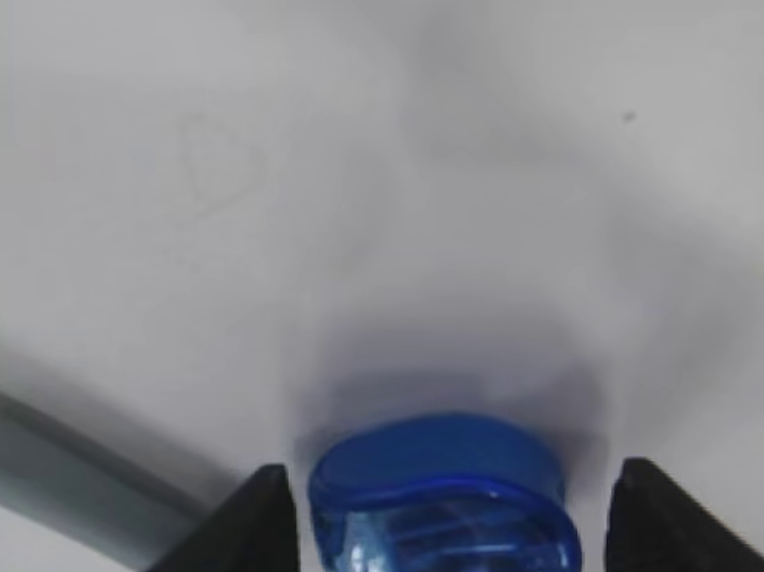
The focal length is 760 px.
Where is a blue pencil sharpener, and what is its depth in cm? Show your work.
Pixel: (440, 531)
Edge pixels: (323, 564), (565, 505)
Apparent size = √((565 − 323)² + (564 − 505)²) = 249 px
Actual size ≈ 3.6 cm
Distance from the camera = focal length × actual size / apparent size = 760 × 3.6 / 249 = 11.0 cm
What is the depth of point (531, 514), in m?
0.105
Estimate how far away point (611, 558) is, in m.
0.116
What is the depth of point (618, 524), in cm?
11.1
